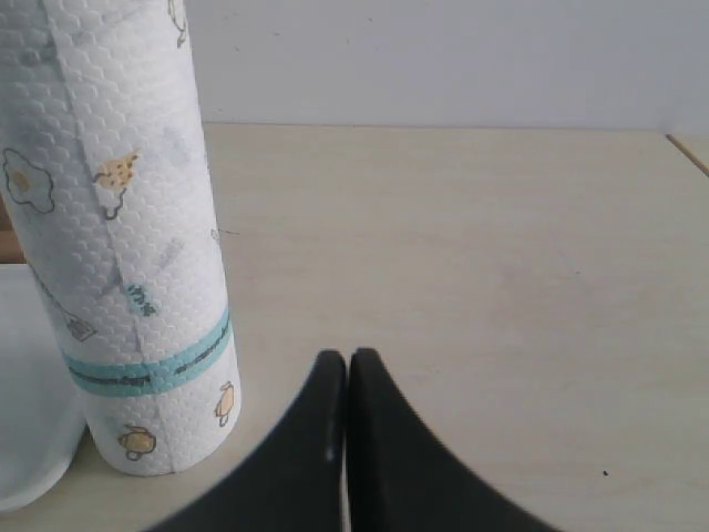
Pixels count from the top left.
am I lined up on the paper towel roll to within 40 millimetres
(A) Yes
(B) No
(B)
Along the direction of approach, how far does the paper towel roll lie ahead of the tips?
(A) 69 millimetres
(B) 101 millimetres
(B)
